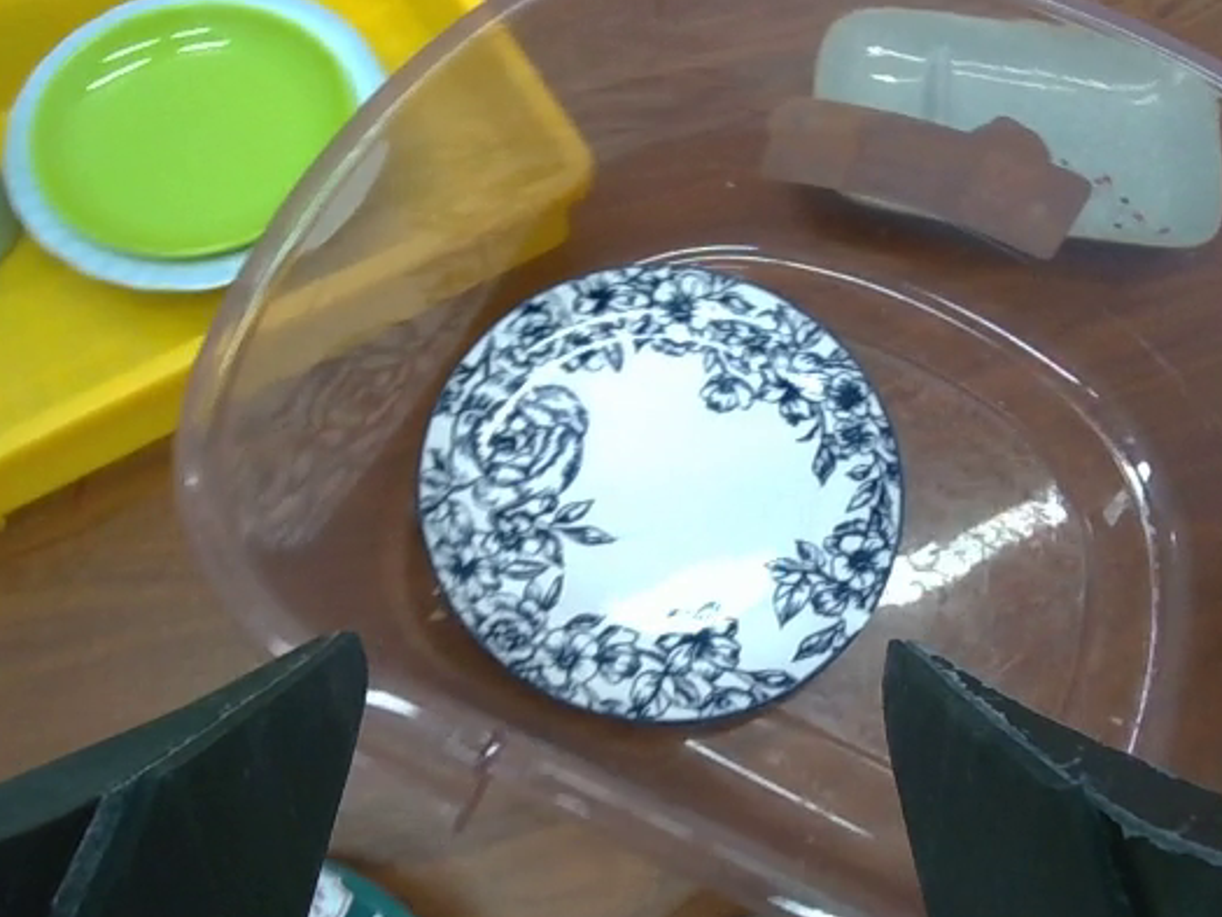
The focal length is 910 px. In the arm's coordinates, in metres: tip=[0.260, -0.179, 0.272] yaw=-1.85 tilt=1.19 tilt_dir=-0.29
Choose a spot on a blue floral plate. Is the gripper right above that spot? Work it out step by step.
Blue floral plate: at (663, 481)
Where the gripper would land: (628, 773)
Offset right in the picture: about 0.014 m
Offset up in the picture: about 0.128 m
Picture right, in the arm's axes = (cos(yaw), sin(yaw)) = (cos(-1.85), sin(-1.85)) = (-0.276, -0.961)
Picture up, in the arm's axes = (-sin(yaw), cos(yaw)) = (0.961, -0.276)
Move = offset right * picture right + offset up * picture up = 0.014 * (-0.276, -0.961) + 0.128 * (0.961, -0.276) = (0.119, -0.049) m
Goal = tip + move = (0.260, -0.179) + (0.119, -0.049) = (0.379, -0.228) m
Distance to move = sqrt(0.119^2 + (-0.049)^2) = 0.129 m
Lined up (within 0.02 m)? 0.129 >= 0.02, so no
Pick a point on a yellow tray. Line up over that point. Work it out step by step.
Yellow tray: at (45, 374)
Where the gripper would land: (628, 773)
Offset right in the picture: about -0.284 m
Offset up in the picture: about 0.181 m
Picture right, in the arm's axes = (cos(yaw), sin(yaw)) = (cos(-1.85), sin(-1.85)) = (-0.276, -0.961)
Picture up, in the arm's axes = (-sin(yaw), cos(yaw)) = (0.961, -0.276)
Move = offset right * picture right + offset up * picture up = -0.284 * (-0.276, -0.961) + 0.181 * (0.961, -0.276) = (0.252, 0.223) m
Goal = tip + move = (0.260, -0.179) + (0.252, 0.223) = (0.512, 0.044) m
Distance to move = sqrt(0.252^2 + 0.223^2) = 0.337 m
Lined up already (within 0.02 m)? 0.337 >= 0.02, so no
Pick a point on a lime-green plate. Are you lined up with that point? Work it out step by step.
Lime-green plate: at (192, 113)
Where the gripper would land: (628, 773)
Offset right in the picture: about -0.220 m
Offset up in the picture: about 0.306 m
Picture right, in the arm's axes = (cos(yaw), sin(yaw)) = (cos(-1.85), sin(-1.85)) = (-0.276, -0.961)
Picture up, in the arm's axes = (-sin(yaw), cos(yaw)) = (0.961, -0.276)
Move = offset right * picture right + offset up * picture up = -0.220 * (-0.276, -0.961) + 0.306 * (0.961, -0.276) = (0.355, 0.127) m
Goal = tip + move = (0.260, -0.179) + (0.355, 0.127) = (0.615, -0.052) m
Distance to move = sqrt(0.355^2 + 0.127^2) = 0.377 m
Lined up (within 0.02 m)? 0.377 >= 0.02, so no
